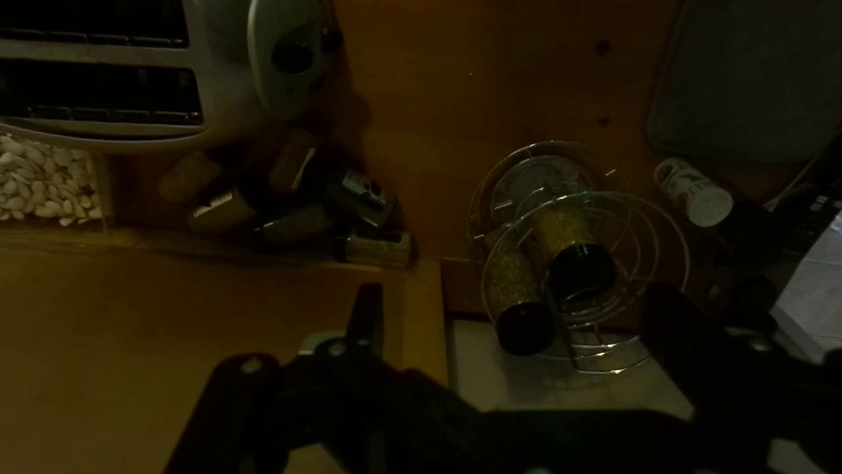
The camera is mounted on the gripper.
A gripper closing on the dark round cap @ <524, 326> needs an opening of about 4.4 centimetres.
